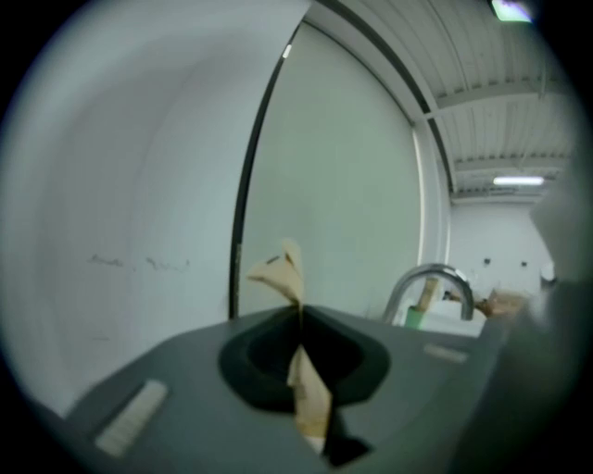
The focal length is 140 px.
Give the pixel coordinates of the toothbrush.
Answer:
(285, 271)

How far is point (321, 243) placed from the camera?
38.5 centimetres

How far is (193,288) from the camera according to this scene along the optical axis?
209 millimetres

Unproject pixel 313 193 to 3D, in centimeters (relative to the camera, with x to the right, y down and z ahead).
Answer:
(4.2, -11.6, 36.6)

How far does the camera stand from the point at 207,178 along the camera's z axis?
0.208 metres

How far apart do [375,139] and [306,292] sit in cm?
77.6

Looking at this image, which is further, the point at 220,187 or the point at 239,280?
the point at 239,280

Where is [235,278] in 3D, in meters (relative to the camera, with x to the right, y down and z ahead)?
(-0.128, 0.086, 0.267)

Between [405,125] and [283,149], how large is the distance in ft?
5.199

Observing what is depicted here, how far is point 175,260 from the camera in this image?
0.188 meters

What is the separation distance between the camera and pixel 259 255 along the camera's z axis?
29.4cm

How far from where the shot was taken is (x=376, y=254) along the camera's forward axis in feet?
1.838

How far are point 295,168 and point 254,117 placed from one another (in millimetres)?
154

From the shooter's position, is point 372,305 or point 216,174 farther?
point 372,305

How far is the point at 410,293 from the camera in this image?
1.070 meters

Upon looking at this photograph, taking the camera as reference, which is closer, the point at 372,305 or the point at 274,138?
the point at 274,138

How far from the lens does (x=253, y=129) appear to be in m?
0.273

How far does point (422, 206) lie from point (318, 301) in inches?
55.44
